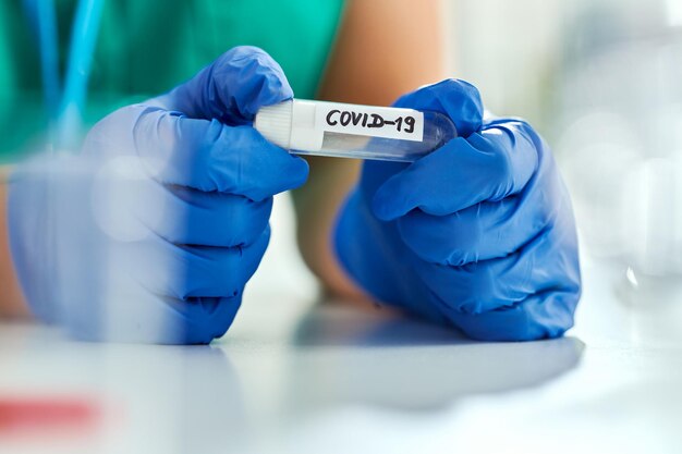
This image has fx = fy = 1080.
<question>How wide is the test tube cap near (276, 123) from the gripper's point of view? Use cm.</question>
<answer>1.7 centimetres or so.</answer>
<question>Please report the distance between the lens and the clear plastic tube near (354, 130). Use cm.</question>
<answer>43.2 centimetres from the camera.</answer>
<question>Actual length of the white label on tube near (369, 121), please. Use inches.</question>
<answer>It's 1.7 inches long.</answer>
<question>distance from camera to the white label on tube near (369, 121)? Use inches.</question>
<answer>17.0 inches.</answer>
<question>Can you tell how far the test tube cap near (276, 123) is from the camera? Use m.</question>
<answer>0.433 metres or so.</answer>
